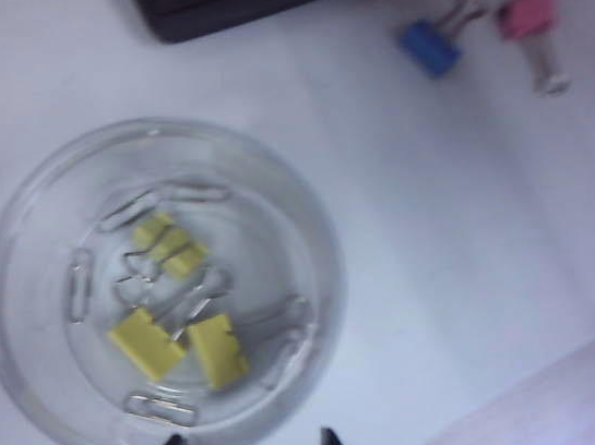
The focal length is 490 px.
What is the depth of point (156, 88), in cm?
21.2
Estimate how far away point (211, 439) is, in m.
0.193
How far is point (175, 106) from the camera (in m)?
0.212
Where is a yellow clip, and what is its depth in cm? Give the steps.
Position in the image: (215, 345)
Edges: (206, 320), (231, 382)
Size in the image = sqrt((231 - 206)^2 + (382 - 320)^2) = 67 px
Real size: about 2.6 cm
Depth = focal length * real size / size in the image = 490 * 2.6 / 67 = 19.0 cm
